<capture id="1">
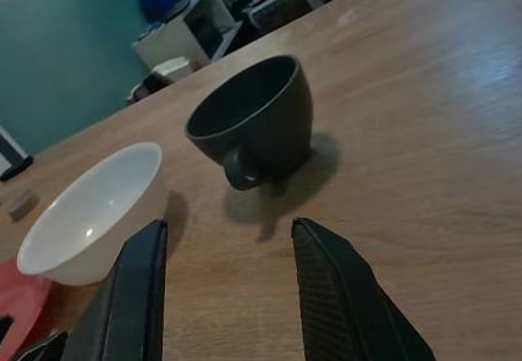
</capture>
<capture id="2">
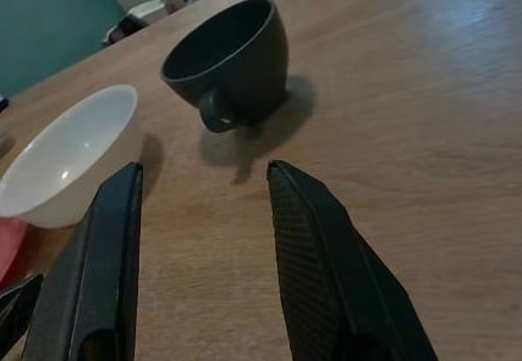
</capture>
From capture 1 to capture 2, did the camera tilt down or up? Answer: Down
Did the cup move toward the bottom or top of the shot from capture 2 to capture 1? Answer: Bottom
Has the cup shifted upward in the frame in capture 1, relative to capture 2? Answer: No
